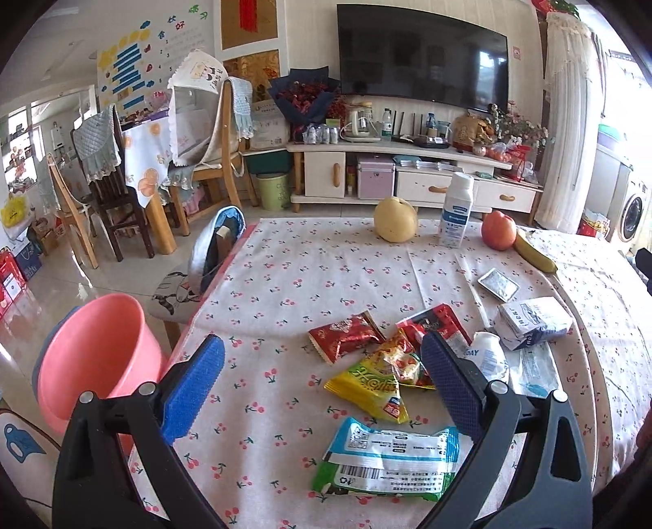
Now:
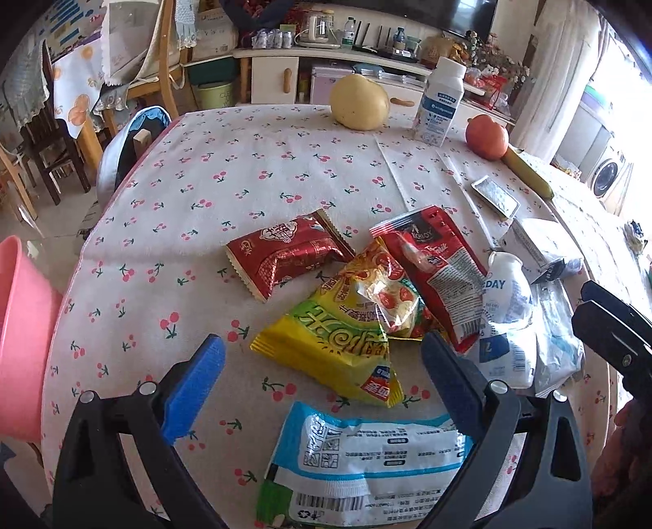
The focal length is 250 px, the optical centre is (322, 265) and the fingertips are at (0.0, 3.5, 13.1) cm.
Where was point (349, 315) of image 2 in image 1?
[379, 371]
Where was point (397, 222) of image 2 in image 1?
[415, 317]
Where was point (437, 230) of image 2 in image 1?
[442, 321]
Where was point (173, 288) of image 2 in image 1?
[272, 355]
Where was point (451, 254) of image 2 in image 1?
[449, 336]
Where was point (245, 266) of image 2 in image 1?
[321, 345]
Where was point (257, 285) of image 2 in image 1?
[328, 355]
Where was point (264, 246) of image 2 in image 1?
[332, 334]
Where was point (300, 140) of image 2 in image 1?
[352, 255]
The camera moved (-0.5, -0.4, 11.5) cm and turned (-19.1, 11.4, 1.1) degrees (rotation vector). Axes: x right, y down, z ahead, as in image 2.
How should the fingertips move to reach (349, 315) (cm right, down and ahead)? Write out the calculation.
Same point in image 1: (379, 371)
Lens distortion: too large to triangulate
Depth ≈ 12.4 cm
Right of the camera = (x - centre x) * depth / focal length = (349 - 322) * 12.4 / 250 = 1.3 cm
Down from the camera = (y - centre y) * depth / focal length = (315 - 265) * 12.4 / 250 = 2.5 cm
Offset = (right, down, depth) - fingertips = (1.3, 2.5, 12.4) - (0.0, 3.5, 13.1) = (1.3, -1.0, -0.7) cm
Would the fingertips close on that exact spot? maybe
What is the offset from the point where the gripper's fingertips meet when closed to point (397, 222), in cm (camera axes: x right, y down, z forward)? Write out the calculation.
Same point in image 1: (415, 317)
Lens distortion: too large to triangulate
Depth ≈ 18.3 cm
Right of the camera ≈ 5.7 cm
Down from the camera ≈ -3.3 cm
Offset = (right, down, depth) - fingertips = (5.7, -3.3, 18.3) - (0.0, 3.5, 13.1) = (5.7, -6.8, 5.2) cm
Would the fingertips close on that exact spot? no
